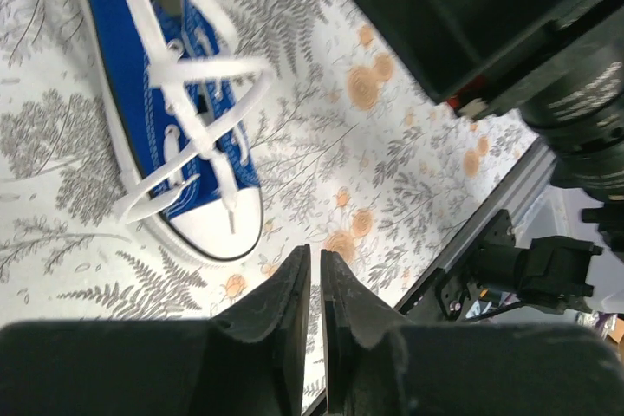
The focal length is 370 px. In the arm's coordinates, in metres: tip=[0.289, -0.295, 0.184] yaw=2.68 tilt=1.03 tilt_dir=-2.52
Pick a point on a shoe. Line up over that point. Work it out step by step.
Shoe: pixel (174, 110)
Going straight down, the gripper lands at: (198, 236)
Offset right in the picture ≈ -0.026 m
Offset up in the picture ≈ 0.077 m
Picture right, in the arm's axes = (cos(yaw), sin(yaw)) = (cos(2.68), sin(2.68)) = (-0.895, 0.445)
Picture up, in the arm's axes = (-sin(yaw), cos(yaw)) = (-0.445, -0.895)
Move = offset right · picture right + offset up · picture up = -0.026 · (-0.895, 0.445) + 0.077 · (-0.445, -0.895) = (-0.011, -0.080) m
New position = tip + move = (0.289, -0.295) + (-0.011, -0.080) = (0.278, -0.375) m
Length of the move = √((-0.011)² + (-0.080)²) = 0.081 m
Already lined up (within 0.02 m)? 0.081 ≥ 0.02, so no
